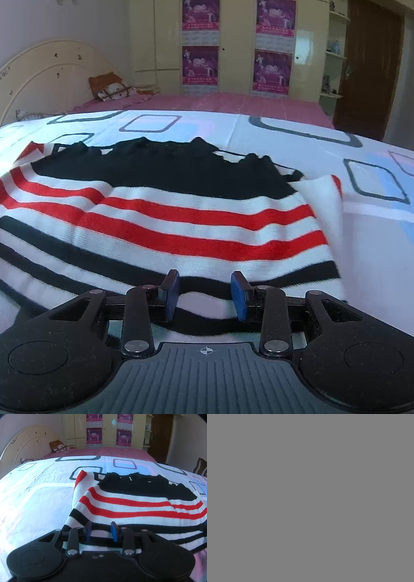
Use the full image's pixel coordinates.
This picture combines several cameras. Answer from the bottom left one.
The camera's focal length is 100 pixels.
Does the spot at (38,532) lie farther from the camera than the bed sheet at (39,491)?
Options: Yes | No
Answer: No
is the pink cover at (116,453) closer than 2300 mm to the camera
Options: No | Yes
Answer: Yes
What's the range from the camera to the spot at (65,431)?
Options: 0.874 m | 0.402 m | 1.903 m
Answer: 1.903 m
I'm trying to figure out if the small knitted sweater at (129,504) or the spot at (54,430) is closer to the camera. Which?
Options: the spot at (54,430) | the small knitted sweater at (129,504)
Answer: the small knitted sweater at (129,504)
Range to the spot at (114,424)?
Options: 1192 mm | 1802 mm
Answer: 1802 mm
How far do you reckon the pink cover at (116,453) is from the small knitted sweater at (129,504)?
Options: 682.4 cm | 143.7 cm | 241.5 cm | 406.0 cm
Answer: 143.7 cm
